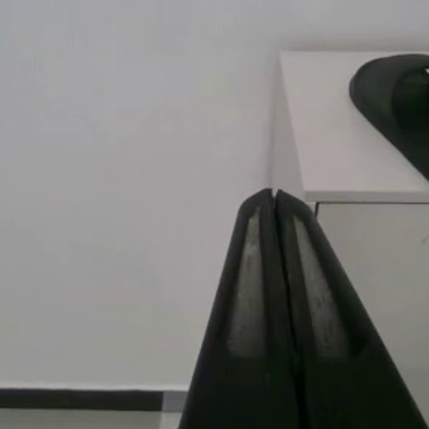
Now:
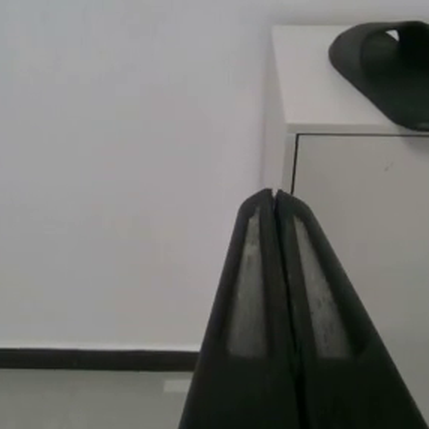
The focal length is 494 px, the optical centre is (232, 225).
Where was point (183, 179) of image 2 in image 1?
[180, 216]
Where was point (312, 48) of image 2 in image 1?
[329, 83]
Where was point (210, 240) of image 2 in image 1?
[210, 280]
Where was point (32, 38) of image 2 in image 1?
[6, 63]
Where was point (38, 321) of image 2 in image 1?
[23, 361]
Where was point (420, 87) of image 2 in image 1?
out of view
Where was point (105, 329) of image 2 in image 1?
[97, 369]
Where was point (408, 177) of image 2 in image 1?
out of view
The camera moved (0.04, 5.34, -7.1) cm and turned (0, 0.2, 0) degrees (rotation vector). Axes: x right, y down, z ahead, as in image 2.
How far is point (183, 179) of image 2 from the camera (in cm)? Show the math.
Same point in image 1: (180, 216)
Lens distortion: small
Without the rotation = (180, 216) rotated by (0, -0.2, 0) degrees = (178, 216)
Disparity in y = 216 - 179 = 37 px
Pixels from centre = 216 - 225 = -9 px
Depth = (focal length * move down - pixels from centre * move ahead) / disparity = (494 * 5.34 - (-9) * (-7.1)) / 37 = (2637.96 - 63.9) / 37 = 2574.06 / 37 = 69.6 cm
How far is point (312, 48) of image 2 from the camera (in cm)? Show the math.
Same point in image 1: (329, 83)
Lens distortion: small
Without the rotation = (329, 83) rotated by (0, -0.2, 0) degrees = (327, 83)
Disparity in y = 83 - 48 = 35 px
Pixels from centre = 83 - 225 = -142 px
Depth = (focal length * move down - pixels from centre * move ahead) / disparity = (494 * 5.34 - (-142) * (-7.1)) / 35 = (2637.96 - 1008.2) / 35 = 1629.76 / 35 = 46.6 cm
